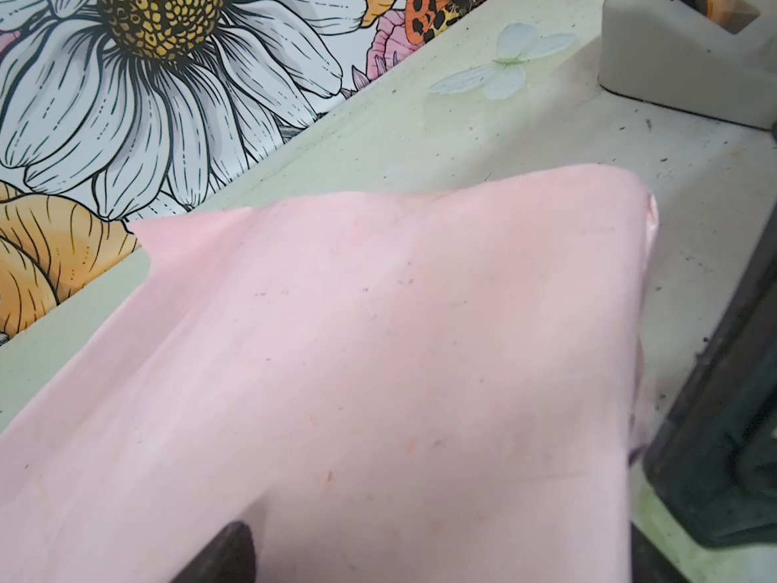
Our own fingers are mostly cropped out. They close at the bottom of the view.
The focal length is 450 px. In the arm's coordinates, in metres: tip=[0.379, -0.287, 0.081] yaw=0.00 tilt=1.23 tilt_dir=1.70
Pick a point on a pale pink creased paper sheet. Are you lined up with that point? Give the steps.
Pale pink creased paper sheet: pixel (361, 372)
Spot straight below the gripper: (427, 554)
Offset right in the picture ≈ -0.014 m
Offset up in the picture ≈ 0.038 m
Picture right, in the arm's axes = (cos(yaw), sin(yaw)) = (cos(0.00), sin(0.00)) = (1.000, 0.000)
Picture up, in the arm's axes = (-sin(yaw), cos(yaw)) = (0.000, 1.000)
Move = offset right × picture right + offset up × picture up = -0.014 × (1.000, 0.000) + 0.038 × (0.000, 1.000) = (-0.014, 0.038) m
Goal = tip + move = (0.379, -0.287) + (-0.014, 0.038) = (0.365, -0.249) m
Distance to move = √((-0.014)² + 0.038²) = 0.040 m
Lined up (within 0.02 m)? 0.040 ≥ 0.02, so no
